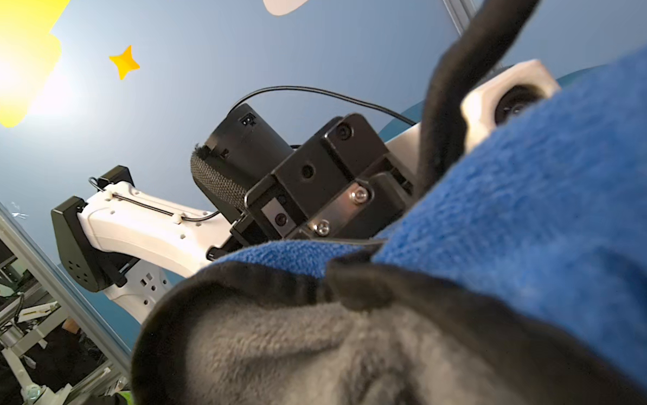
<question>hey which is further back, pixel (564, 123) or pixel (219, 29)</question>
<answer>pixel (219, 29)</answer>
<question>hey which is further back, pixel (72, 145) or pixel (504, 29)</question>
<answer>pixel (72, 145)</answer>
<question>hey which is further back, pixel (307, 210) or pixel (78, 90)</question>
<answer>pixel (78, 90)</answer>
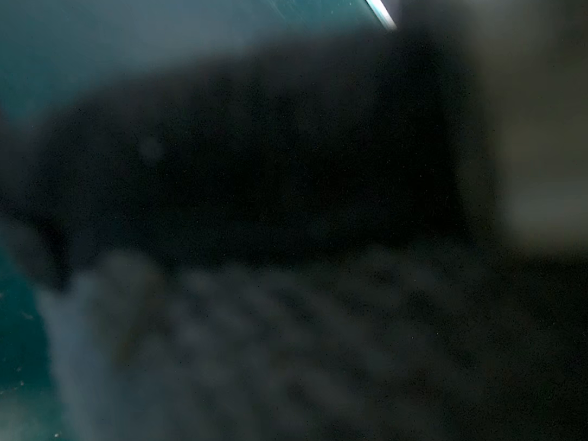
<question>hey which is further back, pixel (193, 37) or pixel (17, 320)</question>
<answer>pixel (193, 37)</answer>
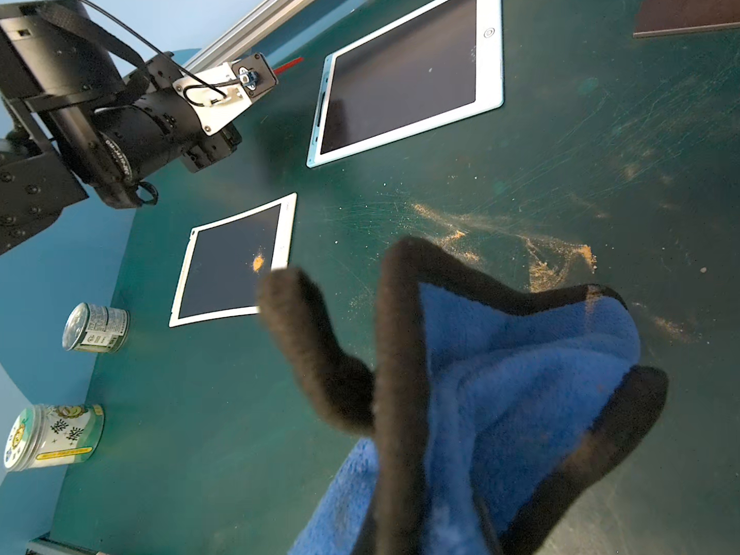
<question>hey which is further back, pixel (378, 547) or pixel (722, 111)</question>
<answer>pixel (722, 111)</answer>
